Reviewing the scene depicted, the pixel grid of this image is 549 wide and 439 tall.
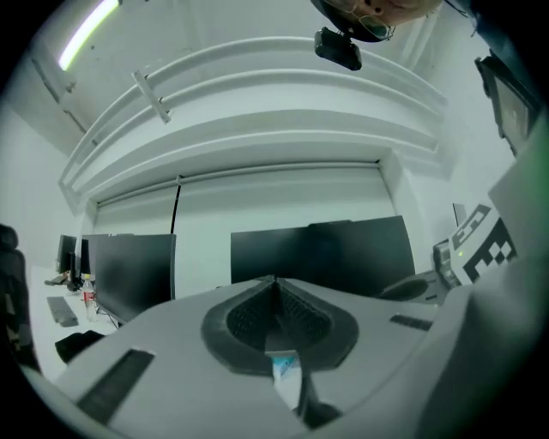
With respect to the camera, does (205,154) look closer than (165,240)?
No

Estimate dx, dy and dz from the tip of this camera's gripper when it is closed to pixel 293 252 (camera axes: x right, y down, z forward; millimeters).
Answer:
(37, 30, 188)

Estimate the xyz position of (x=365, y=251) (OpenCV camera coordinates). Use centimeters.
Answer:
(23.4, 8.8, 28.8)

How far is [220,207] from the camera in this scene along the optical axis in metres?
0.856

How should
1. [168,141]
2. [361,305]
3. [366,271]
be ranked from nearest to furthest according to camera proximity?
[361,305] → [366,271] → [168,141]

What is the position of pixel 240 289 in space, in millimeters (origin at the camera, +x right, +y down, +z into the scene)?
(-25, 52, 85)

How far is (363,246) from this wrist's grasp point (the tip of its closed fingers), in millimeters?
287

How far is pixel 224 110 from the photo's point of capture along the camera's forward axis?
733 mm

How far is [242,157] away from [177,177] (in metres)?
0.576

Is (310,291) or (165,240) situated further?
(165,240)

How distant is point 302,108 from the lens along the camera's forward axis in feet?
2.327

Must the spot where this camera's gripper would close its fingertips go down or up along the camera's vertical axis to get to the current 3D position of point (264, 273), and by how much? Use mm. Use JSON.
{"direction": "down", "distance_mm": 76}

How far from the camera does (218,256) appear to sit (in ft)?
2.470

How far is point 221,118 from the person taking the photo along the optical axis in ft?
2.334

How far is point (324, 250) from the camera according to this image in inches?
11.66

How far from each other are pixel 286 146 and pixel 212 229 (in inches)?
29.01

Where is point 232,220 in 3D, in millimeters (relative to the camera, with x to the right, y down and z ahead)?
(-281, 21, 822)

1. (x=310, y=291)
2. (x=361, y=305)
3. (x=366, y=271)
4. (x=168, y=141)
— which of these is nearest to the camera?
(x=361, y=305)

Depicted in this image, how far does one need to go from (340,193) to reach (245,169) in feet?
2.329

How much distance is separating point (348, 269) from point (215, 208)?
846 mm

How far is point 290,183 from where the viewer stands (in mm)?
892

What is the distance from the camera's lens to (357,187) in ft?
2.862

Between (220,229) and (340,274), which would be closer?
(340,274)

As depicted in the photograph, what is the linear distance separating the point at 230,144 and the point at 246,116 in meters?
0.226

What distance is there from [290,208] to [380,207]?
0.697m

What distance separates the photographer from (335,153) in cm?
84.2

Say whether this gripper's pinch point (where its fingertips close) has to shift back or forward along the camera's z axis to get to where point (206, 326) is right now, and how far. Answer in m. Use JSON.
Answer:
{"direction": "back", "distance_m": 0.068}
